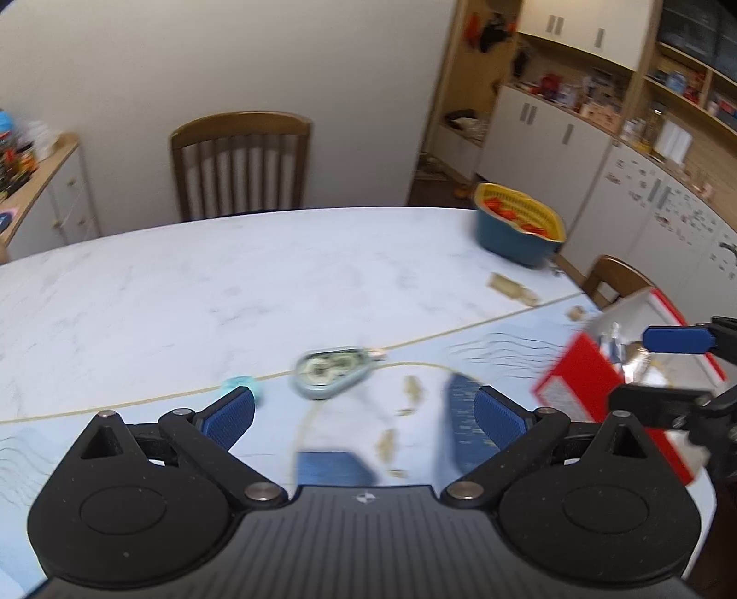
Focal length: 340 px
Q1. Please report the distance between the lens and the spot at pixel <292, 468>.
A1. 10.5 in

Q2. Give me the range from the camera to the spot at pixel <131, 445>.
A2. 2.7 in

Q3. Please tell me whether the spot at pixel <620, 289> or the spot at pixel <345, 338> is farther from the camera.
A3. the spot at pixel <620, 289>

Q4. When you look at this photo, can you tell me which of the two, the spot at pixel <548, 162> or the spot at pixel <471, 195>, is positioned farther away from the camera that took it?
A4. the spot at pixel <471, 195>

